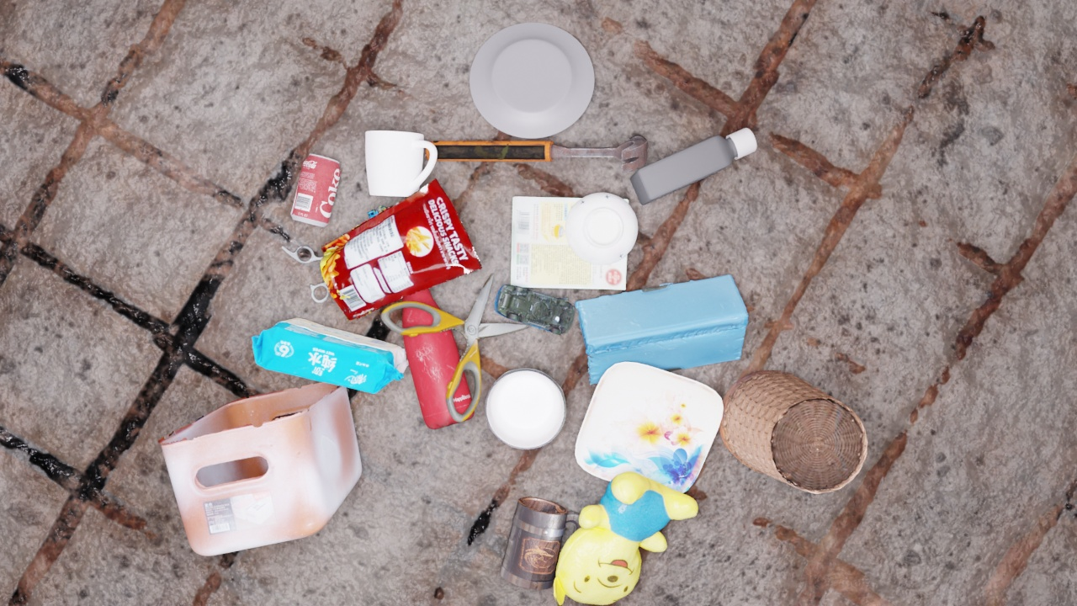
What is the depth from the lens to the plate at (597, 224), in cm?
109.3
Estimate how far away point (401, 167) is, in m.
1.04
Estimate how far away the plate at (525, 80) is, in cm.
110.0
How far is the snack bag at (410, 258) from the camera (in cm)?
106.5
